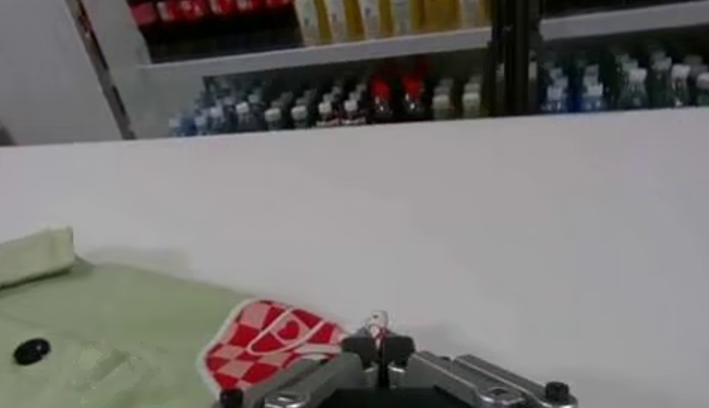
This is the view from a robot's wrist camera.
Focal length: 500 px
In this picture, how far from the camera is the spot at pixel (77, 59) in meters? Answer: 2.093
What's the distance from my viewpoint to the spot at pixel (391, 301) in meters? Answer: 0.256
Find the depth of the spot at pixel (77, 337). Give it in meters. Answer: 0.269
